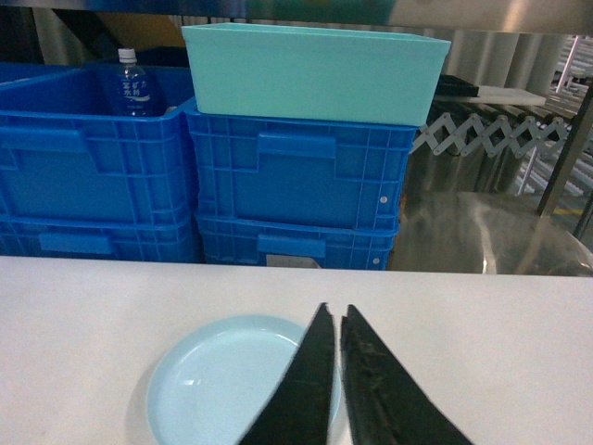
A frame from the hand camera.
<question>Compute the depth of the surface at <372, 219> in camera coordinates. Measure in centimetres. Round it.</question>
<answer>56 cm</answer>
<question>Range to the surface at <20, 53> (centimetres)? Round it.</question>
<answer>109 cm</answer>
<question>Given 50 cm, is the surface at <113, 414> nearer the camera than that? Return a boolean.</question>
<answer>true</answer>
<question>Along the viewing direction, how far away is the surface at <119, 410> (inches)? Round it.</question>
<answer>14 in</answer>
